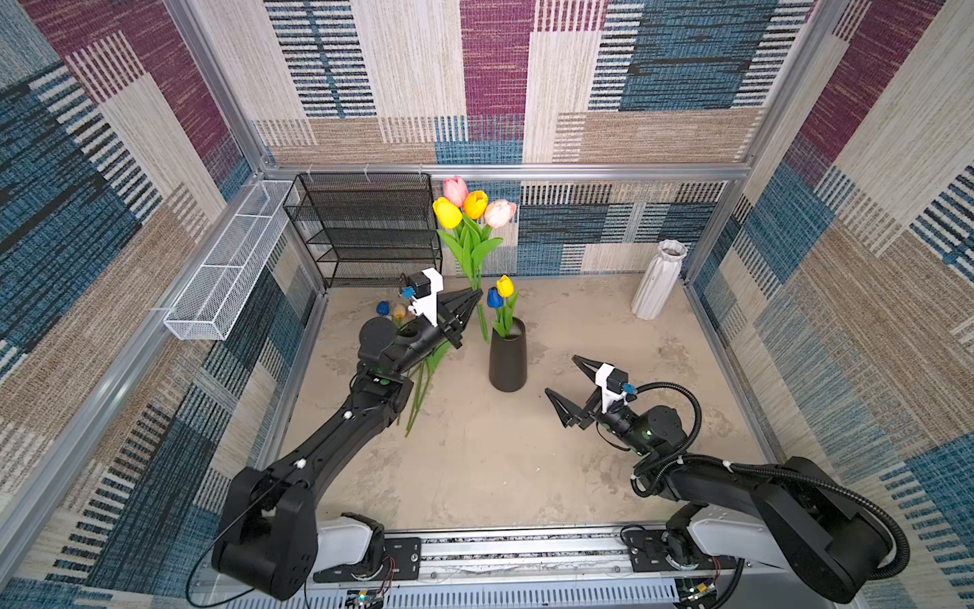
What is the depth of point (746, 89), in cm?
86.0
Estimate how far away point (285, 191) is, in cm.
89.5
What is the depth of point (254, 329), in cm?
91.9
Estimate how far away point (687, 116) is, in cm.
90.3
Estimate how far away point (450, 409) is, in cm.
95.2
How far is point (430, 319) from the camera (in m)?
0.635
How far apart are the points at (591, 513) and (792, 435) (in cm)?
49.7
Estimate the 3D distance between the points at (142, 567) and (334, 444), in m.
0.442
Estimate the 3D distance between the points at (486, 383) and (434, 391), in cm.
13.6
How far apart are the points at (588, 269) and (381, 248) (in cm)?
66.8
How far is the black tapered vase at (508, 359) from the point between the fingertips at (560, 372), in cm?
18.2
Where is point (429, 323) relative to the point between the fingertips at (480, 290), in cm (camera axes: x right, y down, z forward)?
-8.4, 5.9, -4.5
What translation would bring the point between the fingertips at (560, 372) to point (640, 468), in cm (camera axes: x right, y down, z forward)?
12.5, 15.6, -8.3
